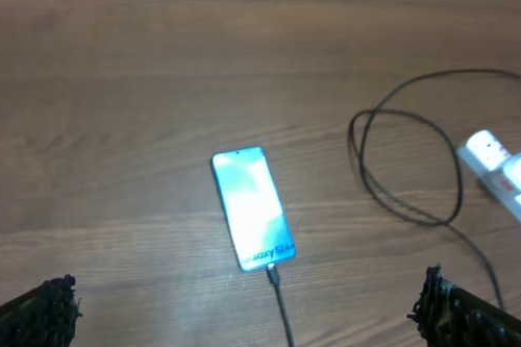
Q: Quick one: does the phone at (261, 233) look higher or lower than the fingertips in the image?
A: higher
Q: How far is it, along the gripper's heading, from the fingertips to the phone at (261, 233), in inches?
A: 11.3
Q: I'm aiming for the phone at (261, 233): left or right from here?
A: right
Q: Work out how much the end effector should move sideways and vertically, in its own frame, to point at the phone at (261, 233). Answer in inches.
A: right 1.2; down 7.1
